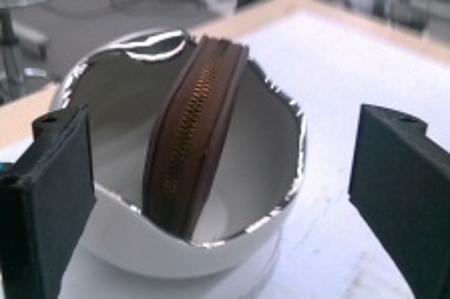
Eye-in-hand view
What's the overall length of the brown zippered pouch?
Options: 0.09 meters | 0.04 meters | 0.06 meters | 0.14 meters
0.09 meters
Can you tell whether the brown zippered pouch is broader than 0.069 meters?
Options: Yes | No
No
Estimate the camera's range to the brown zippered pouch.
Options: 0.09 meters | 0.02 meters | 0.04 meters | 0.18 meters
0.18 meters
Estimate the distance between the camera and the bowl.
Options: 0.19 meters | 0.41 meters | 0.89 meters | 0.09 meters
0.19 meters
